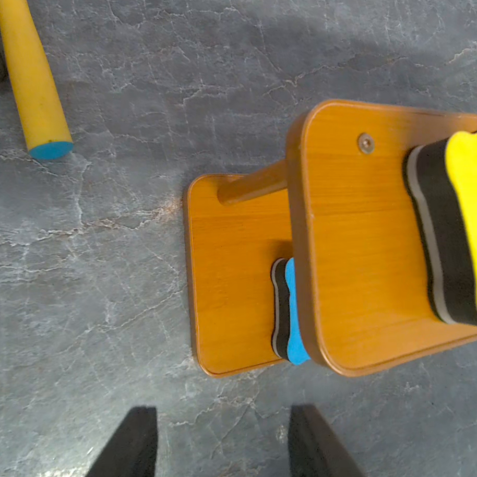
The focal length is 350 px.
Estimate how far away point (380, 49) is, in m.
0.347
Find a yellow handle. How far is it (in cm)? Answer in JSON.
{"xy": [40, 110], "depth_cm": 20.2}
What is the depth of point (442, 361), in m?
0.349
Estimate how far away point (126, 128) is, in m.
0.244
